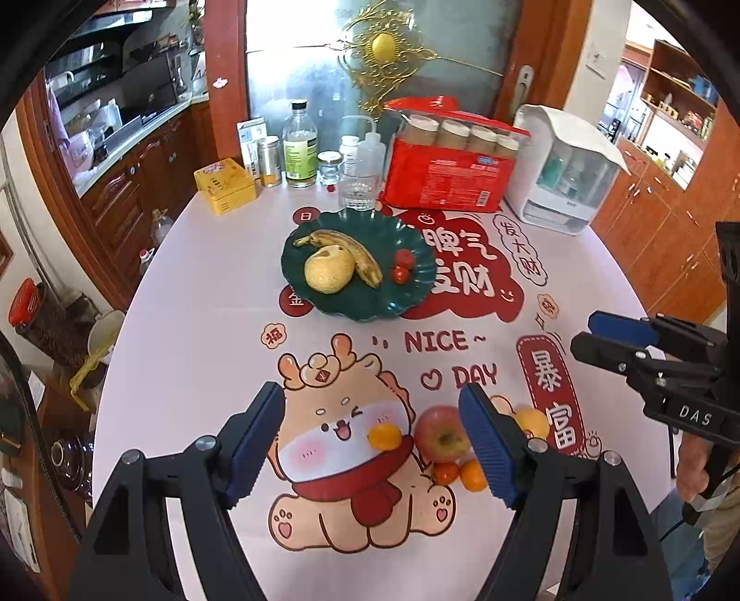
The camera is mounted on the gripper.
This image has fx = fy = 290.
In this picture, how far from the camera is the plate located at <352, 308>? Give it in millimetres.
394 millimetres

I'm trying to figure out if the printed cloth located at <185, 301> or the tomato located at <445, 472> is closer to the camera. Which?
The tomato

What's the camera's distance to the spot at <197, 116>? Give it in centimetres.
138.7 centimetres

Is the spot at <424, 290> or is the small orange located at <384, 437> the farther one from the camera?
The spot at <424, 290>

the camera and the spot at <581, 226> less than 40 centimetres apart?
No

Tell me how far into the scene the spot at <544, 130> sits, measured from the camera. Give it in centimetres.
42.4 centimetres

